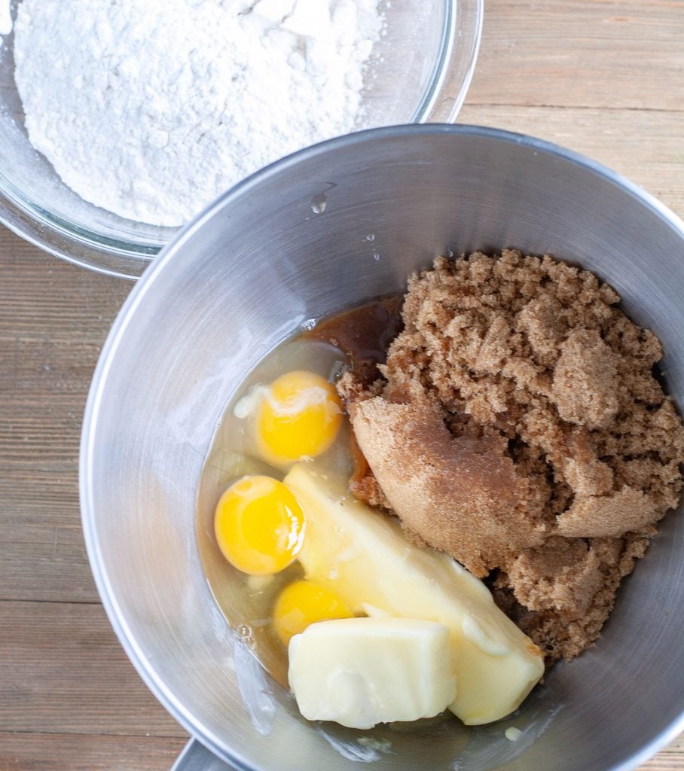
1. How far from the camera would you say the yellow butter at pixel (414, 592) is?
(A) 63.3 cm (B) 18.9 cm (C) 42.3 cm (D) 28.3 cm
(C) 42.3 cm
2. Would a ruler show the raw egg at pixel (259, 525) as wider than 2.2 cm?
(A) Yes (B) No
(A) Yes
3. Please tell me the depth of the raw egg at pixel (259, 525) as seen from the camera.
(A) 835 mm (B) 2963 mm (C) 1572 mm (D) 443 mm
(D) 443 mm
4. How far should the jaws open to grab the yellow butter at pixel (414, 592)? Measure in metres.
0.028 m
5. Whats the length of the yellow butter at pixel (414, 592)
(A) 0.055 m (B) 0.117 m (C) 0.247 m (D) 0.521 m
(B) 0.117 m
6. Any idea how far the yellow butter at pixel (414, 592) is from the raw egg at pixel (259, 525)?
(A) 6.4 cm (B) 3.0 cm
(A) 6.4 cm
